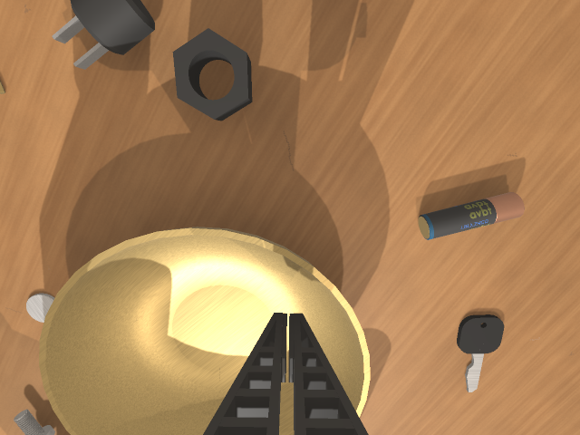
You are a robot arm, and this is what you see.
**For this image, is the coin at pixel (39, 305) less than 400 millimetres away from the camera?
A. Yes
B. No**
A. Yes

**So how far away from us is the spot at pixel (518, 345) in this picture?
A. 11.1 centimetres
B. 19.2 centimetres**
B. 19.2 centimetres

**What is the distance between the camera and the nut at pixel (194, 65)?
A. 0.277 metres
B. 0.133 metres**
B. 0.133 metres

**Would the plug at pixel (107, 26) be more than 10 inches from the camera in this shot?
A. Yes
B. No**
B. No

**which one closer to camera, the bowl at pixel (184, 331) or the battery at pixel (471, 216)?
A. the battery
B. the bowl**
A. the battery

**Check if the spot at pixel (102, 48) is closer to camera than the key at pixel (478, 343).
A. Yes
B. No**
A. Yes

